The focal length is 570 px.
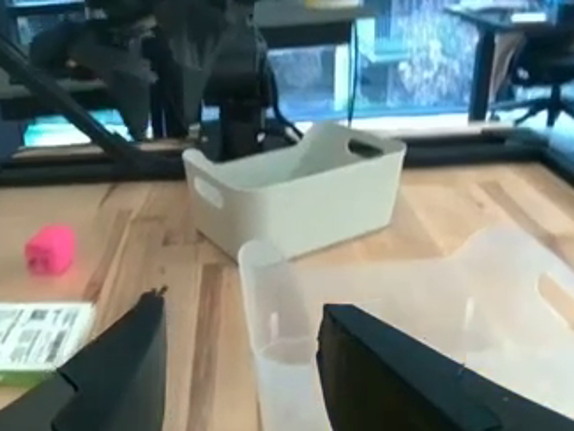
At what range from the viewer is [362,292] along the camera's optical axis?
1.435 feet

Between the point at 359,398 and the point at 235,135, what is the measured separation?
0.650m

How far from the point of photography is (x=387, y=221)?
0.603 meters

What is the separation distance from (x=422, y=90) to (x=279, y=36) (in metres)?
2.734

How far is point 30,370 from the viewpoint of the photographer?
1.227 feet

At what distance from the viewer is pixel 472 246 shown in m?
0.437

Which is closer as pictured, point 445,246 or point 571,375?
point 571,375

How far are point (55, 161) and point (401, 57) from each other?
123.87 inches

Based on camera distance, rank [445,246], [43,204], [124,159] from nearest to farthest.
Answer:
1. [445,246]
2. [43,204]
3. [124,159]

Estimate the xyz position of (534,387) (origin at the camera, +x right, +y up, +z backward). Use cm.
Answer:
(12.6, -8.9, -31.8)

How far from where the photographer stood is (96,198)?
689 millimetres

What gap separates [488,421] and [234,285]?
45.0 cm

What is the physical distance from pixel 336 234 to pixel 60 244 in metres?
0.262

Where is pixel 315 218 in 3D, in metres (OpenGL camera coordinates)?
(0.024, -0.003, -0.536)

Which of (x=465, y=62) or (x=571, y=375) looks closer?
(x=571, y=375)

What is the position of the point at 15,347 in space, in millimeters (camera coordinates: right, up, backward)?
(-198, -96, -393)

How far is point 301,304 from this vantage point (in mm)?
430

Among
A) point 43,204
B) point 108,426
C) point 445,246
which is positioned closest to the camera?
point 108,426

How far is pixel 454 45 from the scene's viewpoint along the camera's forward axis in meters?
3.606

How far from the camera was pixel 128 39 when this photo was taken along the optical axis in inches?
15.08

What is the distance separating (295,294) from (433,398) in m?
0.356

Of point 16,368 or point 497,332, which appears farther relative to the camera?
point 497,332

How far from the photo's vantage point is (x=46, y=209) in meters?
0.661
